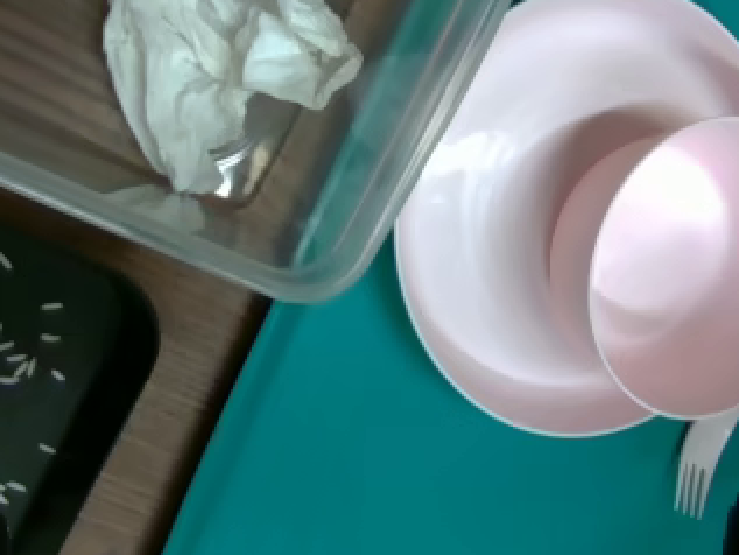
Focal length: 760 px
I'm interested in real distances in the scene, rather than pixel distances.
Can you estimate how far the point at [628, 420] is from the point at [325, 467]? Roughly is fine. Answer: 13 cm.
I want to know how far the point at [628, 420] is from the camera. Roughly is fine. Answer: 33 cm.
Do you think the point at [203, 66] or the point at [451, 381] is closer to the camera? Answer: The point at [203, 66].
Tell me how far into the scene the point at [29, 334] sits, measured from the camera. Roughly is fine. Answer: 26 cm.
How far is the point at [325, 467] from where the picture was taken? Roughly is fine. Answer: 31 cm.
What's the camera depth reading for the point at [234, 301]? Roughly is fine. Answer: 29 cm.
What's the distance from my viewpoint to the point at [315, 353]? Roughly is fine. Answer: 30 cm.
